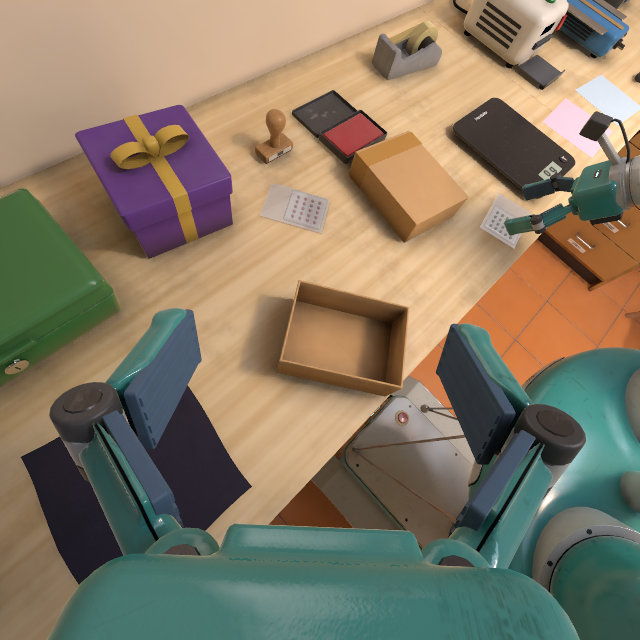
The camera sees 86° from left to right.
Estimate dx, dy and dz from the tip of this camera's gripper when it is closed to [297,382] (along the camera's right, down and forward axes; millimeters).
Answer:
(-30, 74, 314)

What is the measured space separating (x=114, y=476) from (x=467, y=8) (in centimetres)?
122.0

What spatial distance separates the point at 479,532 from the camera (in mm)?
72

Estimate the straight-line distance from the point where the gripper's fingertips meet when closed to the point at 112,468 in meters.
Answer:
0.079

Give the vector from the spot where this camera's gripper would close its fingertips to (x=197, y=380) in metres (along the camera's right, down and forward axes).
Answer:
(-0.154, 0.068, 0.294)

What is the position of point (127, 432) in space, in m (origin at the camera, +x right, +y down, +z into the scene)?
(-0.046, 0.027, 0.082)

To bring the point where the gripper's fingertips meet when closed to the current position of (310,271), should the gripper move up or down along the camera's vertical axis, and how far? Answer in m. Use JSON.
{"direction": "up", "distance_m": 0.081}

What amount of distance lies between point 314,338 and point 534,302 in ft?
5.152

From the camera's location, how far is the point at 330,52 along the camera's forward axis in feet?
2.343

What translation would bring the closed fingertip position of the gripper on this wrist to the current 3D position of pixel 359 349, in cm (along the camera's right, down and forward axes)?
(5.5, 3.3, 34.3)

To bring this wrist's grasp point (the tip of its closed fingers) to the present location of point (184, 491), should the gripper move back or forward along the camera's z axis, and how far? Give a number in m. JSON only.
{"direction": "forward", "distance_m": 0.248}

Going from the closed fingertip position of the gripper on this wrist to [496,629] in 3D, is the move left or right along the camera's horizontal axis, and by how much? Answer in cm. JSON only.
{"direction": "right", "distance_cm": 2.2}

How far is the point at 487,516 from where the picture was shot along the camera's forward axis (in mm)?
72

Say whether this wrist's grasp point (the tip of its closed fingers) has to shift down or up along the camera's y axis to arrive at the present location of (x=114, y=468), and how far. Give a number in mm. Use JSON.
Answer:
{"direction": "down", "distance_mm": 25}

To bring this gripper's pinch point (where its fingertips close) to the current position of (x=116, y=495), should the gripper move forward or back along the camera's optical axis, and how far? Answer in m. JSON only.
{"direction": "back", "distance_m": 0.061}

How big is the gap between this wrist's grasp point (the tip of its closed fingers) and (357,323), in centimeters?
36.1

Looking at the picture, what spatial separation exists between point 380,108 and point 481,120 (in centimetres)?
20.5

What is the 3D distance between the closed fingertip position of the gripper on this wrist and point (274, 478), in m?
0.327

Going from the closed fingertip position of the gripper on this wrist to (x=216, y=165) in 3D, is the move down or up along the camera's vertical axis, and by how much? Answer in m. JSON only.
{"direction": "up", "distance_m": 0.203}

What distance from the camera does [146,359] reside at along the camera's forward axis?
10.2 cm
